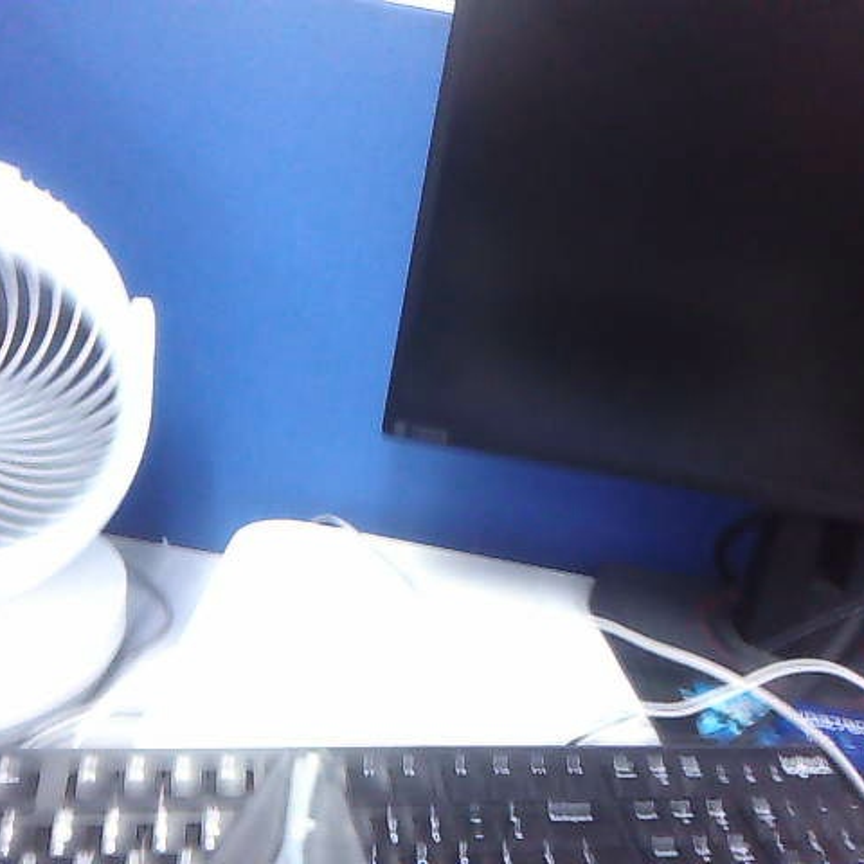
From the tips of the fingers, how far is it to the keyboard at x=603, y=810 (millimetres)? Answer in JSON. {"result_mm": 329}
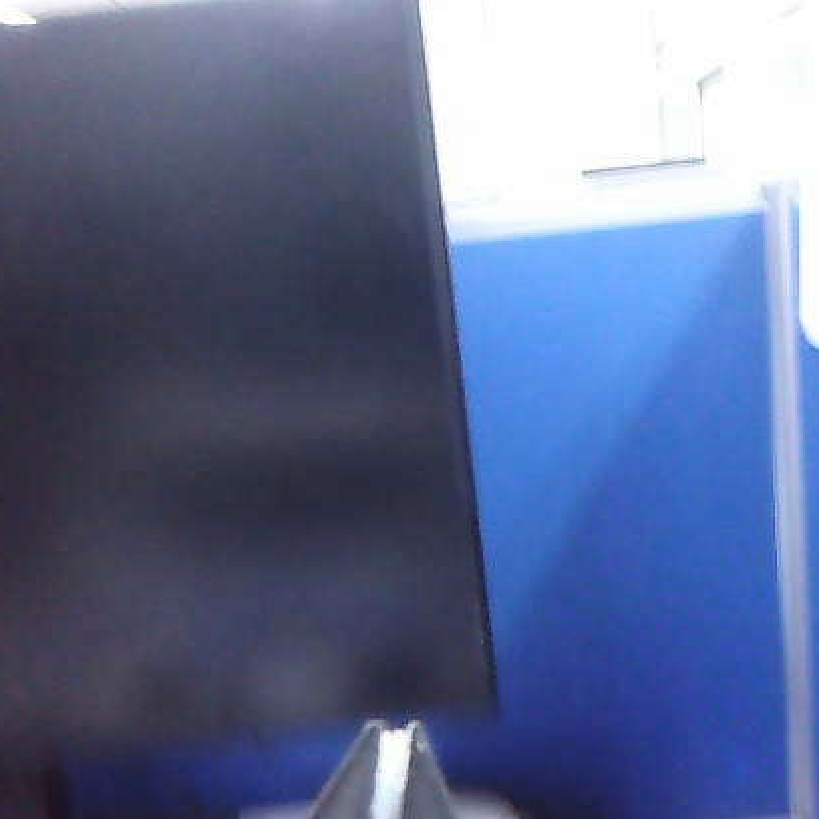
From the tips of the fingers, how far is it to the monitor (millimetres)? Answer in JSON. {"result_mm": 386}
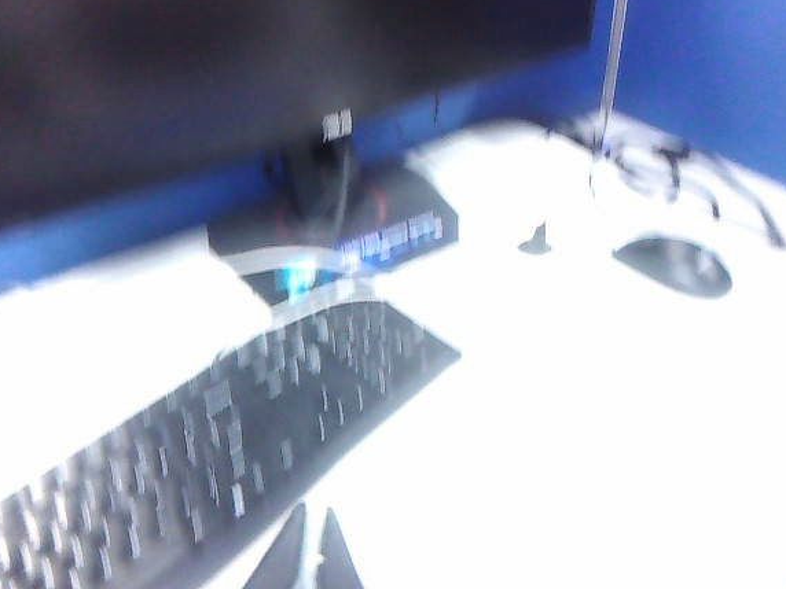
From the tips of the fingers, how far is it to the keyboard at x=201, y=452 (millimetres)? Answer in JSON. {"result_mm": 373}
